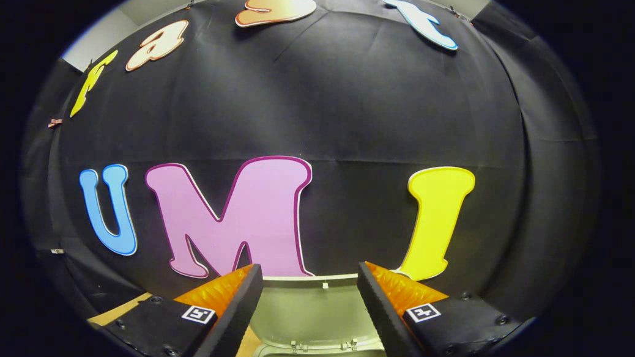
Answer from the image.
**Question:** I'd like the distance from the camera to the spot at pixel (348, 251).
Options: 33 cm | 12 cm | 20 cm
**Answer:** 33 cm

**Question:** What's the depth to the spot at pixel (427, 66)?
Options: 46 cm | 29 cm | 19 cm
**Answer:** 29 cm

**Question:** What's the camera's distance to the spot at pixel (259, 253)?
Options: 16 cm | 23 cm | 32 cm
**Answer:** 32 cm

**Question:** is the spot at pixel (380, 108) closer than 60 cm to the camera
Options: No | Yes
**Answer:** Yes

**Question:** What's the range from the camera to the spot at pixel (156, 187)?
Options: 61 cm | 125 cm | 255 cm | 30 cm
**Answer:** 30 cm

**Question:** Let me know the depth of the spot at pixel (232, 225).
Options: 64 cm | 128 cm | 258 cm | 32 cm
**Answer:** 32 cm

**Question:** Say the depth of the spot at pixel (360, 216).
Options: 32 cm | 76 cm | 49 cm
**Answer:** 32 cm

